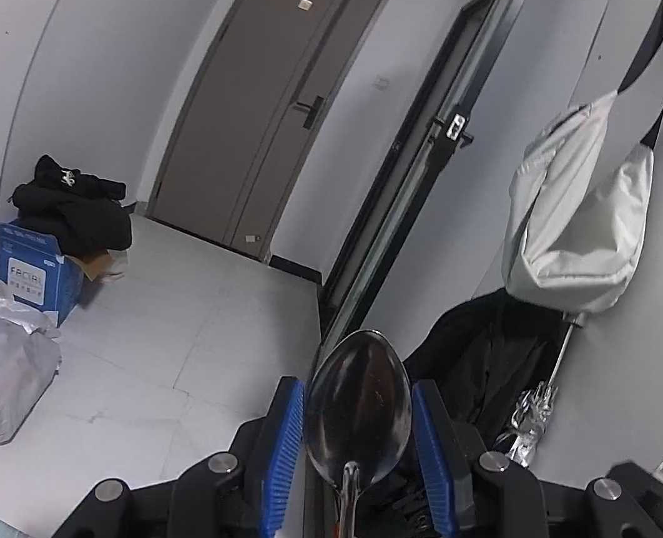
Measured from the camera, the farther of the spot at pixel (316, 228) and the spot at pixel (597, 196) is the spot at pixel (316, 228).
From where the picture was taken, the spot at pixel (178, 60) is about 6 feet away.
From where the picture was taken, the spot at pixel (83, 187) is about 3 feet away.
Of the spot at pixel (231, 150) and the spot at pixel (529, 171), the one sitting further away is the spot at pixel (231, 150).
The camera's distance to the spot at pixel (176, 20) comes out to 5 feet.
Between the spot at pixel (231, 150) and the spot at pixel (597, 196), the distance is 7 feet.
The segment joining the spot at pixel (529, 171) and the spot at pixel (83, 187) has a length of 4 feet.
